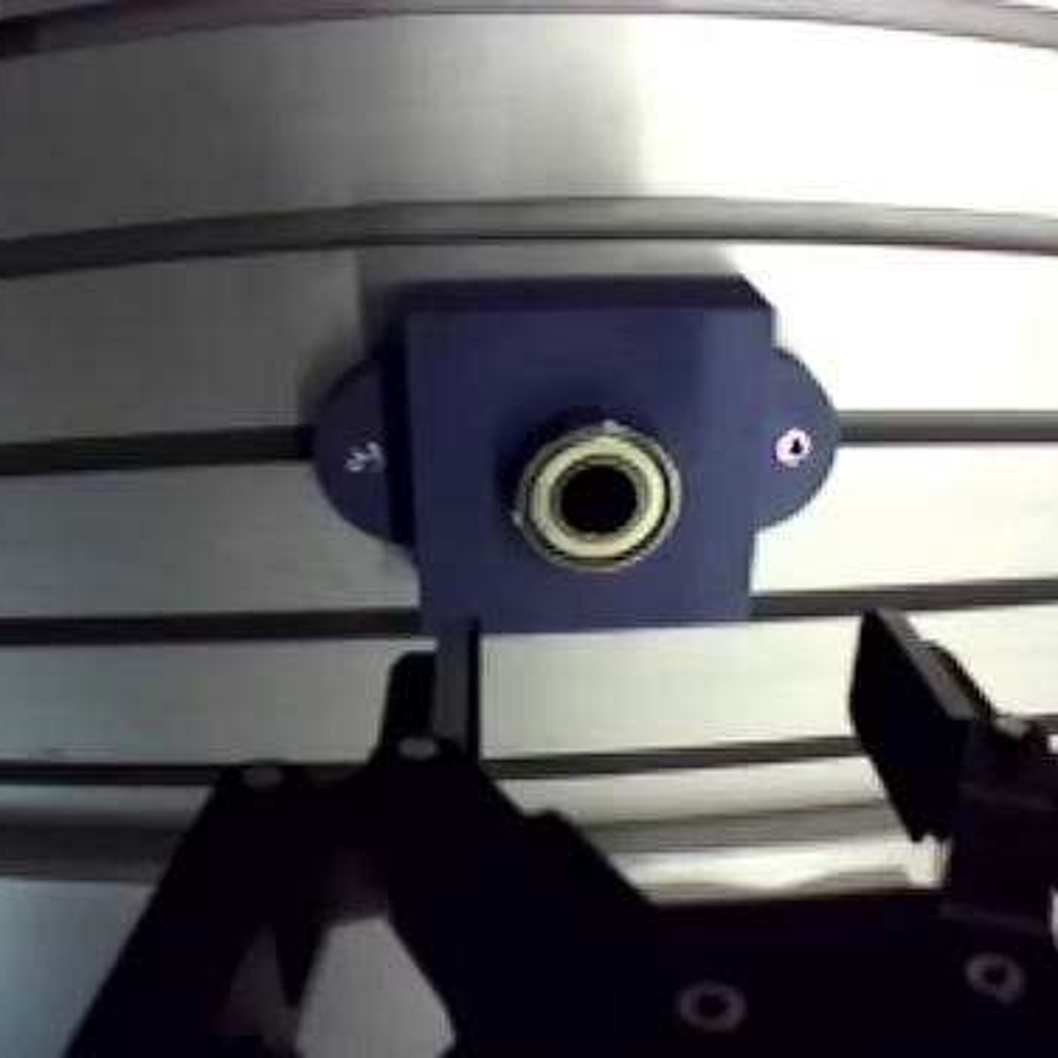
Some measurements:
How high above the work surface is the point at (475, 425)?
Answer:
0.025 m.
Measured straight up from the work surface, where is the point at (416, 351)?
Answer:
0.025 m.
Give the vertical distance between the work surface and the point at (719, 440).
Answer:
0.025 m.
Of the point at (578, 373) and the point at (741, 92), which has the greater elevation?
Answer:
The point at (578, 373).
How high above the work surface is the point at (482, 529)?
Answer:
0.026 m.
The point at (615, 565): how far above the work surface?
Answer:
0.032 m.
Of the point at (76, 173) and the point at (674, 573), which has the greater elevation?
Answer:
The point at (674, 573).
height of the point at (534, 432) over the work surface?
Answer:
0.025 m.
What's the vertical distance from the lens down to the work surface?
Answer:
0.227 m.
